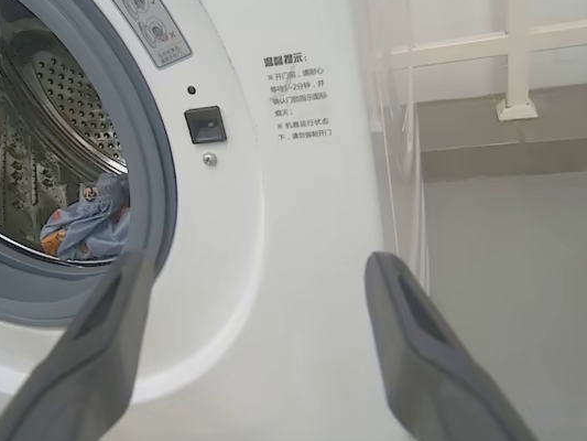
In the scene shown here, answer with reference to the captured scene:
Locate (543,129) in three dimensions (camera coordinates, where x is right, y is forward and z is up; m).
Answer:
(0.489, 1.115, 0.179)

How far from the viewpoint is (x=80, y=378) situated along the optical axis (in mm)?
75

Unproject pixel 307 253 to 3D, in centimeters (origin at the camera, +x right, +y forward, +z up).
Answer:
(0.8, 33.1, -2.0)

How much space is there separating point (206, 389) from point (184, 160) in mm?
192

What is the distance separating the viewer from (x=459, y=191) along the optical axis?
1103 mm

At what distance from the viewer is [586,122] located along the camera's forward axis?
1100 millimetres

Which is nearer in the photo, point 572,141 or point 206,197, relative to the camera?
point 206,197

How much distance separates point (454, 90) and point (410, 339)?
4.134ft

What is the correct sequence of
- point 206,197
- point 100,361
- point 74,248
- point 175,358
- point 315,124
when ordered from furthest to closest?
point 74,248, point 175,358, point 206,197, point 315,124, point 100,361

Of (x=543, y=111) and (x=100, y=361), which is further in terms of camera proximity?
(x=543, y=111)

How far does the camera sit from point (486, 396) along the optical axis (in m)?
0.076

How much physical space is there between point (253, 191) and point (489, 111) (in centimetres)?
102.3

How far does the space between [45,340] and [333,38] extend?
369 mm

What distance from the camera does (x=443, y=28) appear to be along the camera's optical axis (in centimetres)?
115.6

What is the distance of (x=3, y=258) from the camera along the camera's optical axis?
504mm

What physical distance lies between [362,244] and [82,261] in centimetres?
31.2

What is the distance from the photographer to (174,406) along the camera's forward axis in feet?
1.448

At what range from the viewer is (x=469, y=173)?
44.59 inches

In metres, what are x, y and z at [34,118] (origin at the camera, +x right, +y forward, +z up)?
(-0.387, 0.774, 0.152)

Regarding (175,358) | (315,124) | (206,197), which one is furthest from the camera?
(175,358)

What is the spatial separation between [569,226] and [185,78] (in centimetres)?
83.1

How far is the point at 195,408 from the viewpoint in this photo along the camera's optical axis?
43.7cm

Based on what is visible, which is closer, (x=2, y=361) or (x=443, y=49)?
(x=2, y=361)
